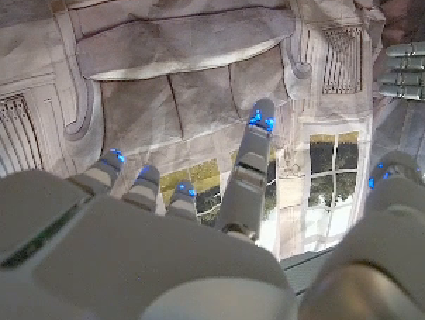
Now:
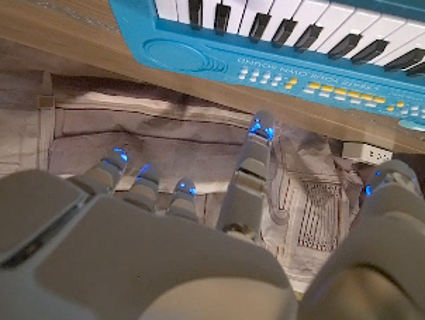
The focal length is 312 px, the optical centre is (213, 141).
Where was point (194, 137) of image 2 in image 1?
[207, 9]
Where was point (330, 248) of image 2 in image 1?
[353, 91]
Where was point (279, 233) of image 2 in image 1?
[304, 86]
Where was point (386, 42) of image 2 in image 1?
out of view
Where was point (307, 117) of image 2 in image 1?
out of view
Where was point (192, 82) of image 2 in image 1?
out of view
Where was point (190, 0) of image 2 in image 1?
out of view
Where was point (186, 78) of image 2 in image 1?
out of view
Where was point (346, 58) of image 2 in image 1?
out of view
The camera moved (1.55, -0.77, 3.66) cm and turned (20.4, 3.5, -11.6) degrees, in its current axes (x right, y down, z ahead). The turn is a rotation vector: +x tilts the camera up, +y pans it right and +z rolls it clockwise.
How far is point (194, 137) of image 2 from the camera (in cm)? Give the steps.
In image 1: (207, 9)
Lens distortion: small, but non-square pixels can throw off triangulation
Estimated depth ≈ 76.4 cm
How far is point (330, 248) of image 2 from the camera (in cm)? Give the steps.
In image 1: (353, 91)
Lens distortion: small, but non-square pixels can throw off triangulation
Estimated depth ≈ 89.7 cm
